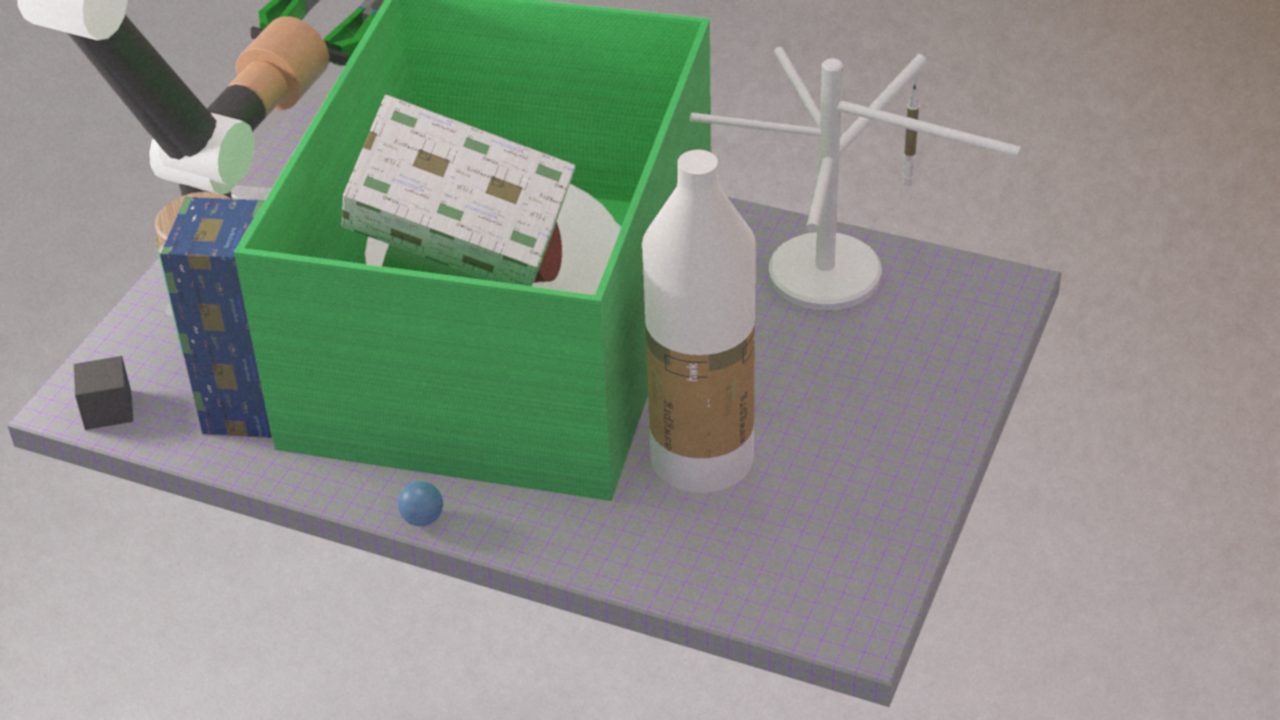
- Between the spot at (x=230, y=617) and the cube at (x=103, y=392), which is nearer the lens?
= cube at (x=103, y=392)
- Let me know the depth of the bottle at (x=700, y=333). Report lengths in meters. Leave out the unit.
= 1.65
- Would the spot at (x=1222, y=285) be farther from the viewpoint than the spot at (x=625, y=424)? (yes/no)
= Yes.
- Taking depth into account, what's the distance between the cube at (x=103, y=392) and the box at (x=455, y=194), in meters? Leave out the unit.
= 0.38
